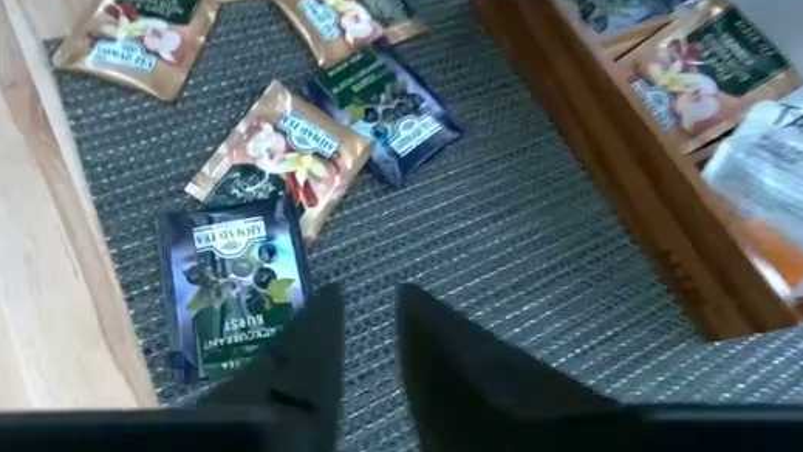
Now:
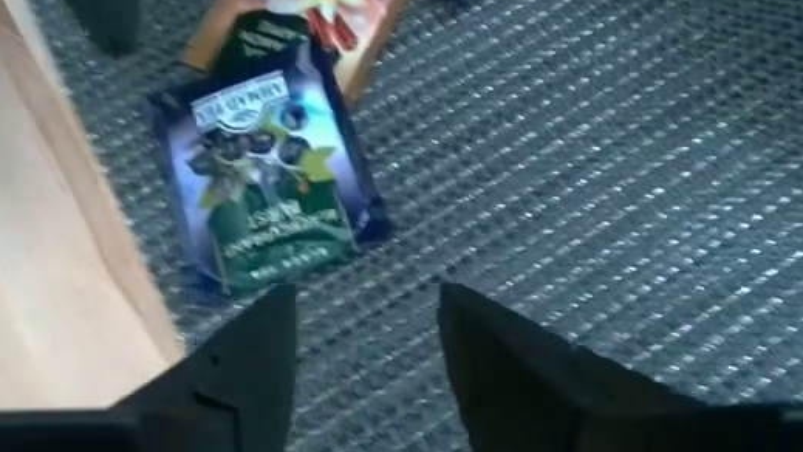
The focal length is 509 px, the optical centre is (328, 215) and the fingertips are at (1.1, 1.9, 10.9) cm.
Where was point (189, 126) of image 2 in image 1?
[189, 245]
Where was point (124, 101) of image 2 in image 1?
[137, 214]
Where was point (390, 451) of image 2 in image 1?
out of view
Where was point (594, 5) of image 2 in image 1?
[476, 203]
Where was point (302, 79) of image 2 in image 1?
[276, 225]
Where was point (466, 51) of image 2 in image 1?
[389, 221]
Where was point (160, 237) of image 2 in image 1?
[153, 326]
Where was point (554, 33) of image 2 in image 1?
[449, 218]
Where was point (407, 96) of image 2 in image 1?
[346, 247]
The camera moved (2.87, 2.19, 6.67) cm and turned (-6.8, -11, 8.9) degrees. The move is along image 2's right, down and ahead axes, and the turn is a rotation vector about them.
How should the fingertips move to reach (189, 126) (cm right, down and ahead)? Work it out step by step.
Match in image 1: (189, 245)
Lens distortion: small
Without the rotation = (189, 245) rotated by (6.8, 11, -8.9) degrees = (291, 198)
Disparity in x = 291 - 189 = 102 px
Pixels from centre = 291 - 328 = -37 px
Depth = (focal length * move right - pixels from centre * move ahead) / disparity = (509 * 2.87 - (-37) * 6.67) / 102 = (1460.83 - (-246.79)) / 102 = 1707.62 / 102 = 16.7 cm
Right of the camera = (x - centre x) * depth / focal length = (189 - 328) * 16.7 / 509 = -4.6 cm
Down from the camera = (y - centre y) * depth / focal length = (126 - 215) * 16.7 / 509 = -2.9 cm
Offset = (right, down, depth) - fingertips = (-4.6, -2.9, 16.7) - (1.1, 1.9, 10.9) = (-5.7, -4.8, 5.8) cm
Between the fingers? no
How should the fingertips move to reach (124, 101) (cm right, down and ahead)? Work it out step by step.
Match in image 1: (137, 214)
Lens distortion: small
Without the rotation = (137, 214) rotated by (6.8, 11, -8.9) degrees = (239, 176)
Disparity in x = 239 - 124 = 115 px
Pixels from centre = 239 - 328 = -89 px
Depth = (focal length * move right - pixels from centre * move ahead) / disparity = (509 * 2.87 - (-89) * 6.67) / 115 = (1460.83 - (-593.63)) / 115 = 2054.46 / 115 = 17.9 cm
Right of the camera = (x - centre x) * depth / focal length = (124 - 328) * 17.9 / 509 = -7.2 cm
Down from the camera = (y - centre y) * depth / focal length = (101 - 215) * 17.9 / 509 = -4.0 cm
Offset = (right, down, depth) - fingertips = (-7.2, -4.0, 17.9) - (1.1, 1.9, 10.9) = (-8.3, -5.9, 7.0) cm
Between the fingers? no
